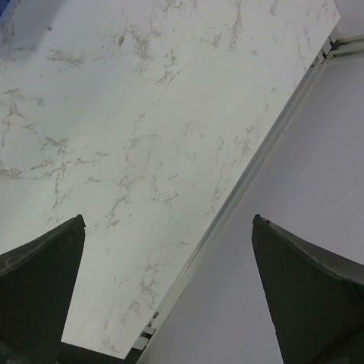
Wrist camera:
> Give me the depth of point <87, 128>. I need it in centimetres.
34.9cm
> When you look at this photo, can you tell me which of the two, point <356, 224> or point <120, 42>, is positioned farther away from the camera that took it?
point <356, 224>
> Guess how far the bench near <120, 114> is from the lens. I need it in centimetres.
36.7cm
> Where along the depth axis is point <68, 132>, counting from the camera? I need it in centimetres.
33.8cm
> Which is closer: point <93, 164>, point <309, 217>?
point <93, 164>
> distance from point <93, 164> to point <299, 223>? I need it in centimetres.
32.0cm
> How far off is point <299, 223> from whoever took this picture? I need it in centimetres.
46.5cm
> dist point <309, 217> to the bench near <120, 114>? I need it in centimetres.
31.9cm
